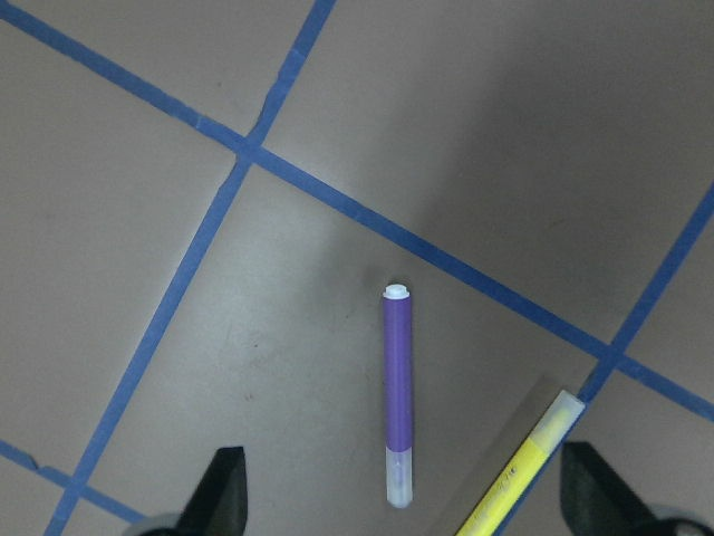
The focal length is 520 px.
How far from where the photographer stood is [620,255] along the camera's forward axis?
0.29 m

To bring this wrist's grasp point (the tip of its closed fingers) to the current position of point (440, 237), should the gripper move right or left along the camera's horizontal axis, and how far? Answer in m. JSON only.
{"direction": "right", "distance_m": 0.033}

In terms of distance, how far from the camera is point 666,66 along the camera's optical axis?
27.7 centimetres

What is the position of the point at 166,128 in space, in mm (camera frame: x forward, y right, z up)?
(289, -108, 79)

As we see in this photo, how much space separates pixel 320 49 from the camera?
0.918ft

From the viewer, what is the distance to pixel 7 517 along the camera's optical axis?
0.33m

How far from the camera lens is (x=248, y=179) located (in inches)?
11.51

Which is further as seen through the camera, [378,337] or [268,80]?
[378,337]

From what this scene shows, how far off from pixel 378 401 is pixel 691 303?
19.1 centimetres

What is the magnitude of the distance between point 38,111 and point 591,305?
333 mm

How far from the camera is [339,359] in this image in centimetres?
31.0

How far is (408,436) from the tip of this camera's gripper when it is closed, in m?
0.16

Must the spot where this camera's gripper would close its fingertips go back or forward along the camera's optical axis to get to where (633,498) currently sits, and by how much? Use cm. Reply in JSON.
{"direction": "back", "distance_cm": 4.6}

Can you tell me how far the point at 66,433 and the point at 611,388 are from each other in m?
0.34

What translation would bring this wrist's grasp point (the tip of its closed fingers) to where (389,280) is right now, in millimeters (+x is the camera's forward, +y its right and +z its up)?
(141, 5, 51)

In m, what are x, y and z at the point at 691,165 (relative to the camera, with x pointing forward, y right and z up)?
(0.286, 0.183, 0.058)

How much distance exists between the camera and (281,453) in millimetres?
321

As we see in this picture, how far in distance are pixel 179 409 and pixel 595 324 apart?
25.4cm

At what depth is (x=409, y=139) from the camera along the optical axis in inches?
11.28

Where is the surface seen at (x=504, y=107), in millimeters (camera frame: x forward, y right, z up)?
(283, 79, 89)

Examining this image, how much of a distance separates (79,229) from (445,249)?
0.695ft

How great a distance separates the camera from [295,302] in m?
0.30

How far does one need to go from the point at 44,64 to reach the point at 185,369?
0.619 feet
